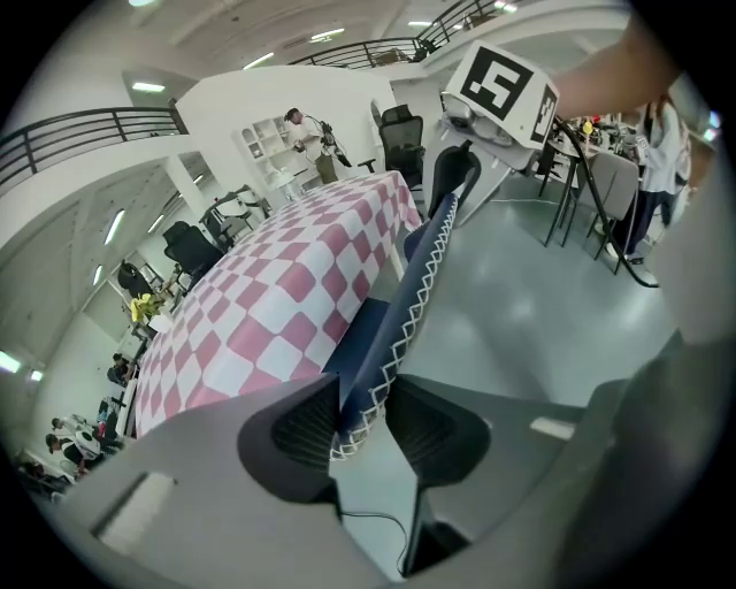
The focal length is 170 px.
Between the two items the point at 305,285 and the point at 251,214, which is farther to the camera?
the point at 251,214

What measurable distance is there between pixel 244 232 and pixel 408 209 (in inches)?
98.82

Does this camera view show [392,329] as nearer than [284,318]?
Yes

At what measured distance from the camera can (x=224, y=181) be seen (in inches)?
99.67

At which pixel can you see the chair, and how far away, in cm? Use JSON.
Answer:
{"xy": [386, 334], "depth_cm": 9.9}

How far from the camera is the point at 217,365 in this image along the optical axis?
219 millimetres

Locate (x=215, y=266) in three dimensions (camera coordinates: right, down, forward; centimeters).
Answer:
(-60.9, -10.2, 58.9)

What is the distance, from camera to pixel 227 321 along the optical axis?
28.4cm

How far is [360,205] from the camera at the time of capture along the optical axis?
1.500 feet

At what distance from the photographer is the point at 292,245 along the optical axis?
406 mm

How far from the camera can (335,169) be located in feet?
8.850

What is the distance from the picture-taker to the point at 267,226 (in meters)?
0.653

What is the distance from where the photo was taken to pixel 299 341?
34.7cm

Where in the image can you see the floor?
(541,298)

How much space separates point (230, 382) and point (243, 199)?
3.568 m

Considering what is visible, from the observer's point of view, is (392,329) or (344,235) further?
(344,235)

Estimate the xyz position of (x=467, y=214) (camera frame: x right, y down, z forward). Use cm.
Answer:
(11.9, -8.7, 16.9)

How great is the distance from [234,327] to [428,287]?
32.0 centimetres

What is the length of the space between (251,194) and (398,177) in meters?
3.367
